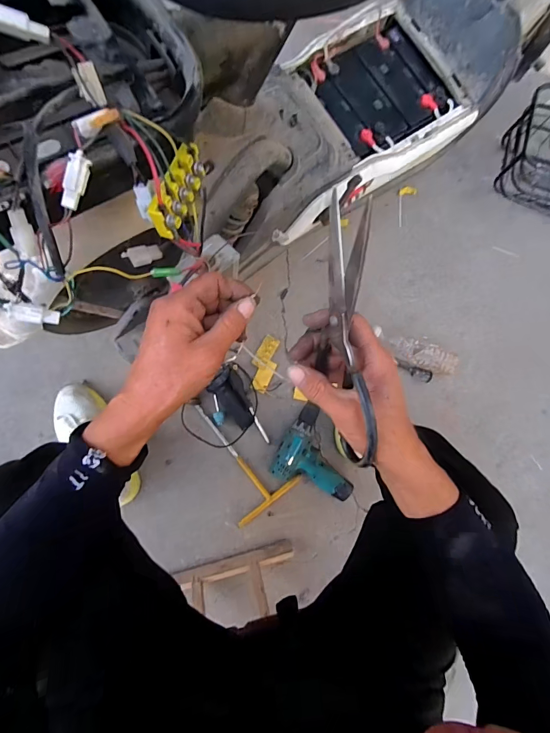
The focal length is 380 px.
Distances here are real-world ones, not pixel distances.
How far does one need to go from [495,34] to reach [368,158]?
1.007ft

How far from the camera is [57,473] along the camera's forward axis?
0.965 ft

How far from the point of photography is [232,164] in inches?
17.27

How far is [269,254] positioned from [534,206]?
2.592 feet

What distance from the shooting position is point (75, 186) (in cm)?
26.6

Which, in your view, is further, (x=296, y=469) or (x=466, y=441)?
(x=466, y=441)

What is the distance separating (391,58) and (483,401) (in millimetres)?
774

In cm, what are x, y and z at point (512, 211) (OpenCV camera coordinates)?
(65.3, -42.4, 103.5)

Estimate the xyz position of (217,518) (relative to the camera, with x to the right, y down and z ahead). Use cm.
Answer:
(-12.6, 33.5, 83.4)

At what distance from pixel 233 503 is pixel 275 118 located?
74.1 centimetres

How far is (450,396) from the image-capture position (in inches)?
37.33

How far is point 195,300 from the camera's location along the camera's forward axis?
0.300m

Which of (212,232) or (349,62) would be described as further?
(349,62)

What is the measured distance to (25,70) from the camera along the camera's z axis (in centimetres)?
33.6

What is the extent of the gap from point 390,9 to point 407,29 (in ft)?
0.145

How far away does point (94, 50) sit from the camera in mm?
300

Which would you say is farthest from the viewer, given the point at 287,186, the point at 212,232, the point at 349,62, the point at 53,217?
the point at 349,62

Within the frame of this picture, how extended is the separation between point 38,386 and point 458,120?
3.241ft

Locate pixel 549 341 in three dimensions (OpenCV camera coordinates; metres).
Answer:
(0.704, -0.065, 0.966)

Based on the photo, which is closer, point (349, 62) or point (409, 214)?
point (349, 62)

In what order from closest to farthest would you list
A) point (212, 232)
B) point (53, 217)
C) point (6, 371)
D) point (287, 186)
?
point (53, 217), point (212, 232), point (287, 186), point (6, 371)

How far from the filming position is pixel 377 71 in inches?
26.76

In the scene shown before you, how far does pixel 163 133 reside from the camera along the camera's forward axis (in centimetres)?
30.3
